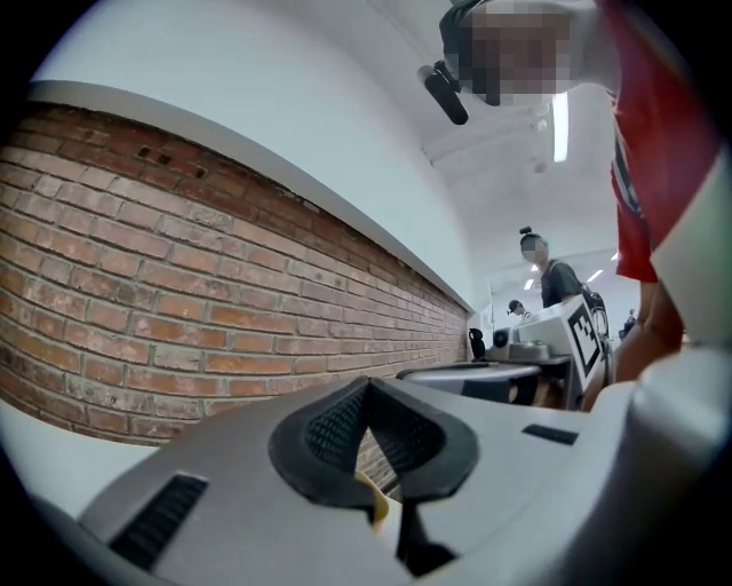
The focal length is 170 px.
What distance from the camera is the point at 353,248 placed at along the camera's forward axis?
0.737 m

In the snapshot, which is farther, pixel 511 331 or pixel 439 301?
pixel 439 301

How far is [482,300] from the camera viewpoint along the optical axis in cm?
253.1

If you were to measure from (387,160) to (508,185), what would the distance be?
261.4 centimetres

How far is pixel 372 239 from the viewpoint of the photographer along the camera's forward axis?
76.3 centimetres

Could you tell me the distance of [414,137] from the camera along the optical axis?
4.402ft

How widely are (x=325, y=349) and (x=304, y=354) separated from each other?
3.19 inches

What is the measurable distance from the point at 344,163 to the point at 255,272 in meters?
0.490

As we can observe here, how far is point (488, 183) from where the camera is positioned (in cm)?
203.2

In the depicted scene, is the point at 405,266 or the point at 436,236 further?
the point at 436,236

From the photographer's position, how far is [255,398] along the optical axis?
380 millimetres

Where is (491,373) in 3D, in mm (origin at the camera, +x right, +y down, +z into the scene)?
(83, 53, 94)

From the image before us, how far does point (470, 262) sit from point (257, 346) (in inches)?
118.77

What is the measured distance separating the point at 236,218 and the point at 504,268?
132.09 inches

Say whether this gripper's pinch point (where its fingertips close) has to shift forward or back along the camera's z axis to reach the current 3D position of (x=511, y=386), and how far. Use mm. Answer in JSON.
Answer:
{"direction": "back", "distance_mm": 23}

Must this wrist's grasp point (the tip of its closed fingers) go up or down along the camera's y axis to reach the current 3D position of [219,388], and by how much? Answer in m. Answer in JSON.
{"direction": "down", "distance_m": 0.180}

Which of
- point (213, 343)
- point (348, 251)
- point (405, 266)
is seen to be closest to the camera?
point (213, 343)

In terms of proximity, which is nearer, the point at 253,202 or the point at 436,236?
the point at 253,202

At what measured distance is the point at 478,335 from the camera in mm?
2090

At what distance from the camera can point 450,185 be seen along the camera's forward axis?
2.231 m

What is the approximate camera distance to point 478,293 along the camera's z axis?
8.402ft

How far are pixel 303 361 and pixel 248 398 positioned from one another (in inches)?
7.68

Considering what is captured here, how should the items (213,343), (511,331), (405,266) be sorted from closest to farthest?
(511,331) < (213,343) < (405,266)

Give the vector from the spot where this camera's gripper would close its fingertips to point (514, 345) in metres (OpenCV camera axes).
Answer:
(0.132, -0.005, 0.021)

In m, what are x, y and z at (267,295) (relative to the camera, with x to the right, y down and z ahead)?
(-0.280, 0.005, 0.449)

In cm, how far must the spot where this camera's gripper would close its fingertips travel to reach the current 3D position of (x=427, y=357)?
125.8

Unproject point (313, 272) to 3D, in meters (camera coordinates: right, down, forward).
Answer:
(-0.180, -0.073, 0.577)
